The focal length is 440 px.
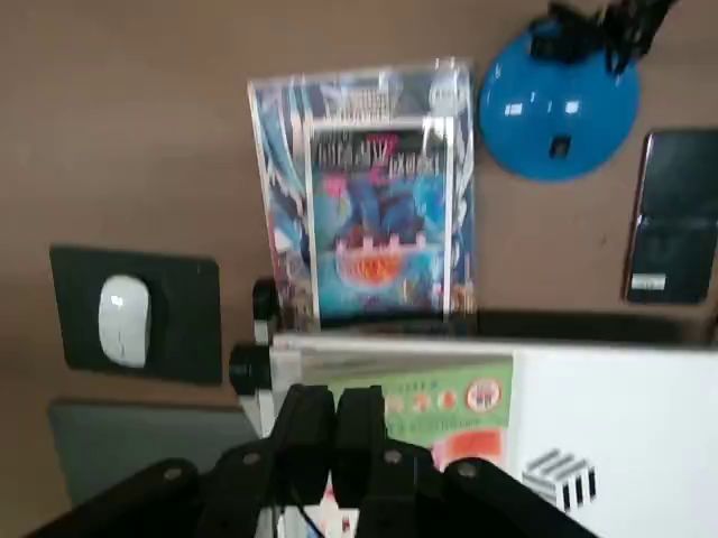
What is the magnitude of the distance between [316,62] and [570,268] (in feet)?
1.05

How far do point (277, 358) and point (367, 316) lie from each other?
121mm

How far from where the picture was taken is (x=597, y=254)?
1.409 ft

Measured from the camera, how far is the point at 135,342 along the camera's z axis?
49.7 centimetres

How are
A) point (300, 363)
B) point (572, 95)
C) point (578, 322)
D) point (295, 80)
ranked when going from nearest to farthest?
point (300, 363) → point (572, 95) → point (295, 80) → point (578, 322)

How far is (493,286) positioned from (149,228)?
0.38 m

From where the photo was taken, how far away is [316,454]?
110 millimetres

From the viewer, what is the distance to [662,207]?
40.4cm

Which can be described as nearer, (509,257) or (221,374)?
(509,257)

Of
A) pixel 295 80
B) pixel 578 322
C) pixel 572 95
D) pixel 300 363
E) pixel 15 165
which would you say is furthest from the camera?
pixel 15 165

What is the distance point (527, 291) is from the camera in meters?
0.45

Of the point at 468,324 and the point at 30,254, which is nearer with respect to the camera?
the point at 468,324

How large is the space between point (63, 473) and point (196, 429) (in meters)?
0.22

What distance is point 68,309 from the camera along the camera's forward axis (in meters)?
0.52

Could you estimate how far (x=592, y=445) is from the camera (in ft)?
1.18

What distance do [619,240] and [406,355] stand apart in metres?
0.25

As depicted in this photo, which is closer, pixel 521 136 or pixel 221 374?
pixel 521 136

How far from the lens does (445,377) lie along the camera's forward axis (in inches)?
13.35

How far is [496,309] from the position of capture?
457 millimetres

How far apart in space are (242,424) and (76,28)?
18.14 inches

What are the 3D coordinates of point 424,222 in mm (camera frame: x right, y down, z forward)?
(61, -50, 427)

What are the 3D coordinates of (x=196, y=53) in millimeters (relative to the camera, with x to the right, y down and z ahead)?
(-163, -217, 423)

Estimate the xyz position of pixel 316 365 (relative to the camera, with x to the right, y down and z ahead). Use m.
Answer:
(-0.037, 0.075, 0.351)
